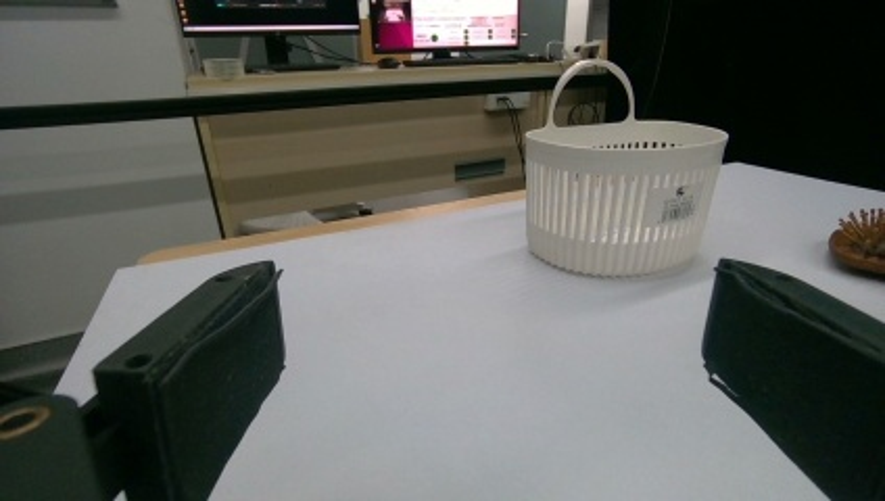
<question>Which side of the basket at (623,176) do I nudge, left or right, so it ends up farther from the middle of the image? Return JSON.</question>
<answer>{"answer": "left"}</answer>
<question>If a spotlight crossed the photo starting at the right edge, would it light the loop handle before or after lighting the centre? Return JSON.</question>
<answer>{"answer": "before"}</answer>
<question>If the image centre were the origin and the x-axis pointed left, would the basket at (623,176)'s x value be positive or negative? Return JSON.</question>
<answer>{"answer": "negative"}</answer>
